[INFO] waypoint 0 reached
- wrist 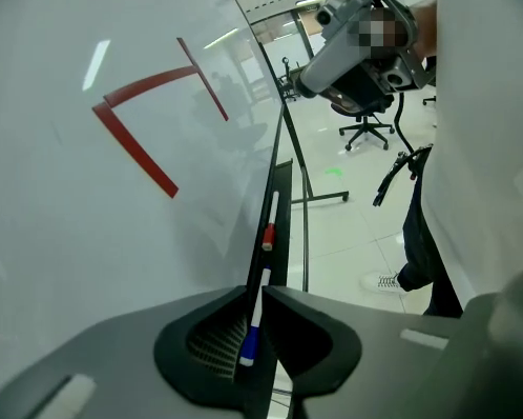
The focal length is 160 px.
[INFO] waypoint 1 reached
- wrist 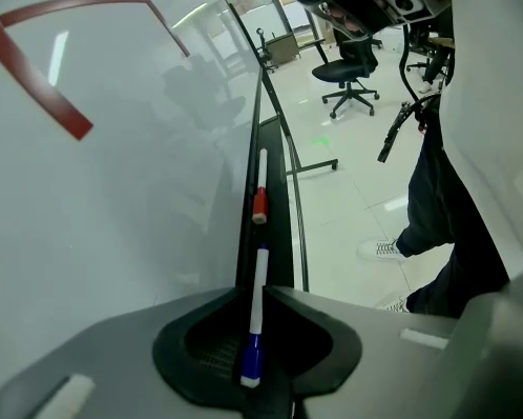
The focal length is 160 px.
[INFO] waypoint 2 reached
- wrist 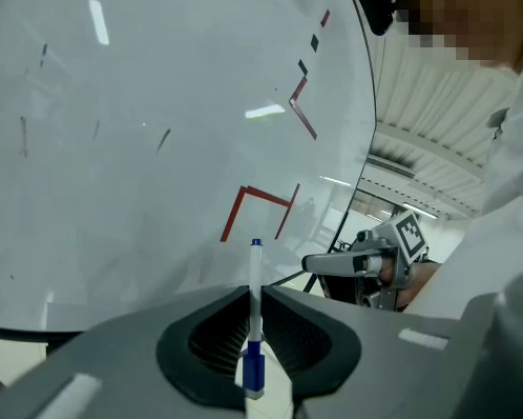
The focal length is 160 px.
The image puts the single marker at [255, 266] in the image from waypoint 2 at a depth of 11.1 centimeters.
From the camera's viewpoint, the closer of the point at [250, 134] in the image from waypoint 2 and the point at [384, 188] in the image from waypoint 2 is the point at [250, 134] in the image from waypoint 2.
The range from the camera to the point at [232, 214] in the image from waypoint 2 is 20.9 centimeters.
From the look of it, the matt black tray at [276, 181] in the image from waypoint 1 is 18.0 centimeters from the camera.
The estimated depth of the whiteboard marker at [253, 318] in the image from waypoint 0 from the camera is 15.8 centimeters.
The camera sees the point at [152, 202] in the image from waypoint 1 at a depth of 7.0 centimeters.
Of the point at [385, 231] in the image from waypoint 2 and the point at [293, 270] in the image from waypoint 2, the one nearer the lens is the point at [385, 231] in the image from waypoint 2.
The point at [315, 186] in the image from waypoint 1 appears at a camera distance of 114.2 centimeters.
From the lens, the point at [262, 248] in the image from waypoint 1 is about 14.1 centimeters away.
